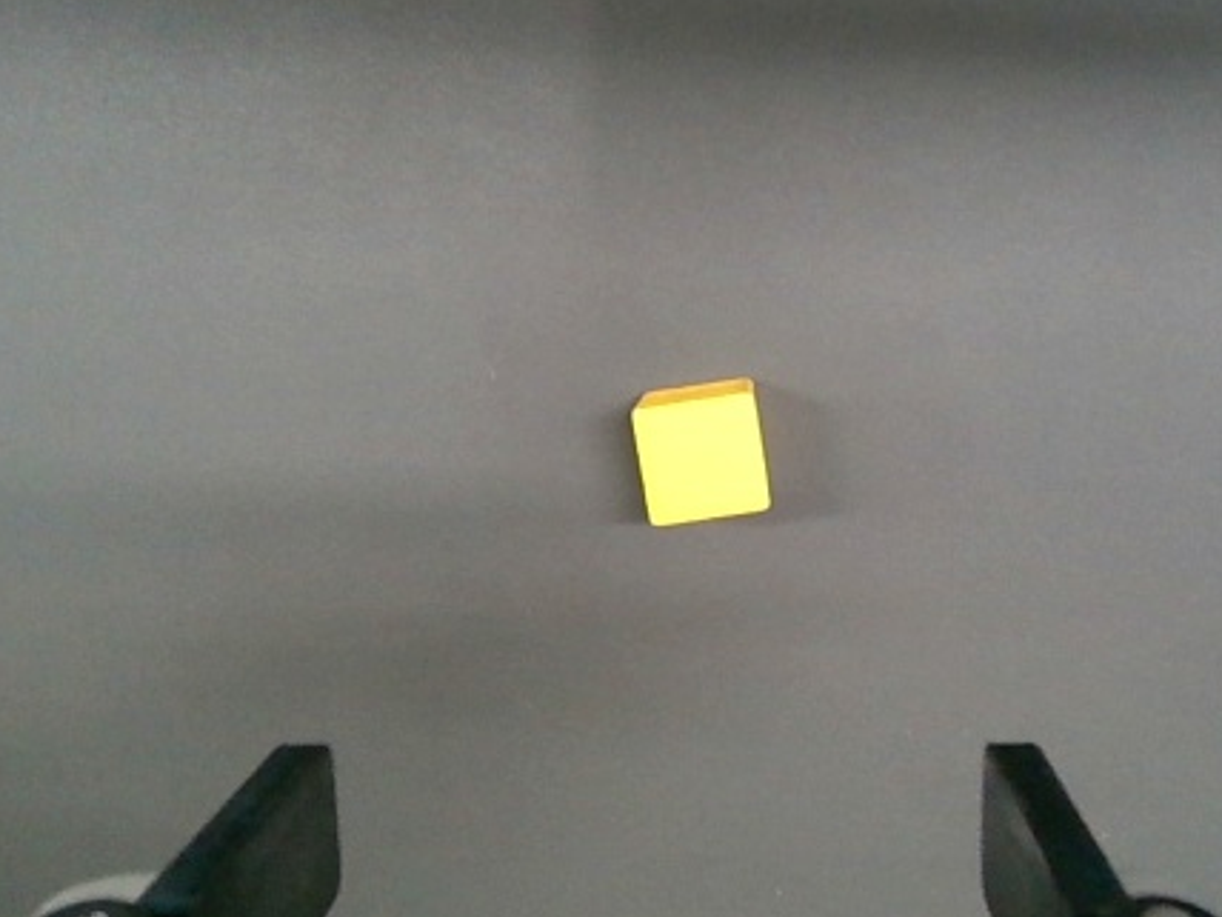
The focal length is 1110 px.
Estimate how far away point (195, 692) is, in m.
0.523
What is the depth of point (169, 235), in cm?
49.5
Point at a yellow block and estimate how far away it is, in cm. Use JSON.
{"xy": [698, 444], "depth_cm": 44.9}
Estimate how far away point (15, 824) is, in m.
0.534
